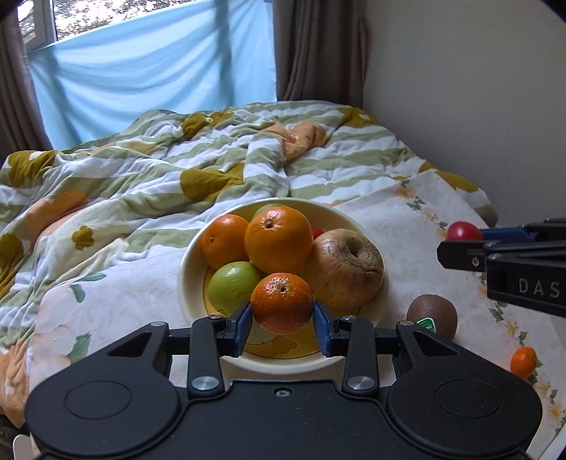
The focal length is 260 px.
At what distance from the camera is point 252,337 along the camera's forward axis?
0.220 meters

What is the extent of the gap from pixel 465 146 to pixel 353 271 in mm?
845

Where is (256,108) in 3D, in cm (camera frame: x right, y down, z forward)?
(-11.7, -60.2, 102.7)

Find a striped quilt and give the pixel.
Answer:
(177, 170)

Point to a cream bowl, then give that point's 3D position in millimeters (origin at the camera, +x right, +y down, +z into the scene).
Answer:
(187, 279), at (-90, 30, 234)

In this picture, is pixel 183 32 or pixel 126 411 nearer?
pixel 126 411

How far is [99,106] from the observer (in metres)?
0.964

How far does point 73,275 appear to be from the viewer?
1.566 feet

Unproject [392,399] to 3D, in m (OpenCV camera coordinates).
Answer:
(0.026, 0.037, 0.052)

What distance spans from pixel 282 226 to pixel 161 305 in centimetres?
15.3

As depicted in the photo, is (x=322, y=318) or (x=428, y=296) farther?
(x=428, y=296)

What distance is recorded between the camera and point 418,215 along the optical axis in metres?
0.333

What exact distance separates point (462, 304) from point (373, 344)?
0.775 feet

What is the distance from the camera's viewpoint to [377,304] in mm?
214

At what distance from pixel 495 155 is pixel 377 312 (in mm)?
779

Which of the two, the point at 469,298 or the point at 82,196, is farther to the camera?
the point at 82,196

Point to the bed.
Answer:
(406, 219)

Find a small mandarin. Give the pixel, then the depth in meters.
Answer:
(282, 303), 0.123 meters

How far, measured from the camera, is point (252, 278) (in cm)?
20.8

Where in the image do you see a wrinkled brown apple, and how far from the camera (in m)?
(348, 268), 0.198 m

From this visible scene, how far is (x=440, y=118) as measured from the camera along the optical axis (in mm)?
758

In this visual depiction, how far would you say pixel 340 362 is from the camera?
210 mm
